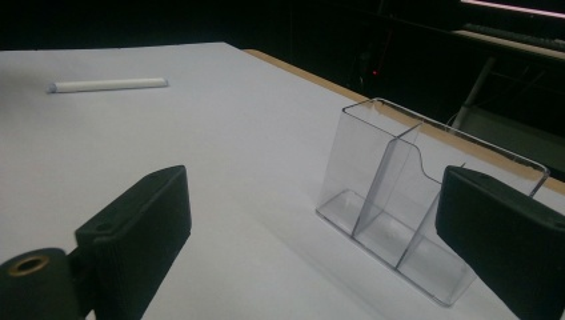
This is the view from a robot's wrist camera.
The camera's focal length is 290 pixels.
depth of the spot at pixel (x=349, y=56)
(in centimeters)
204.7 cm, roughly.
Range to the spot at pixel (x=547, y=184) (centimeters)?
Depth: 41.9 cm.
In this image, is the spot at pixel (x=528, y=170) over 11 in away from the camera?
no
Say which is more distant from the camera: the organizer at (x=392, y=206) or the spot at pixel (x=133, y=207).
Looks like the organizer at (x=392, y=206).
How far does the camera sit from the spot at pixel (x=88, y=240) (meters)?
It's 0.055 m away.
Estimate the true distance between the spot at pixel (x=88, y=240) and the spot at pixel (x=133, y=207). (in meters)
Close to 0.011 m.
